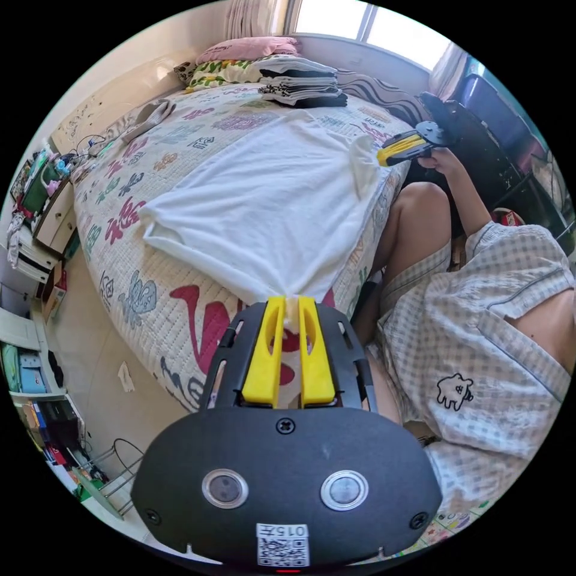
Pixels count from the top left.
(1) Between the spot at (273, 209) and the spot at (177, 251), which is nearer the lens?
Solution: spot at (177, 251)
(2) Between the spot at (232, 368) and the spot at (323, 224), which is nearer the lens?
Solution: spot at (232, 368)
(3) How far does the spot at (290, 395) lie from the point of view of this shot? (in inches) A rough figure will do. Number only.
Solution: 8
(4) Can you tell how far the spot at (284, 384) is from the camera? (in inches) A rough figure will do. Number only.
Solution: 7
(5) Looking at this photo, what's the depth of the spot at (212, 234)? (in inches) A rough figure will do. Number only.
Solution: 8
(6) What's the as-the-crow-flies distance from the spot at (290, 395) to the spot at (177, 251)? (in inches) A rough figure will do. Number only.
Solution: 10
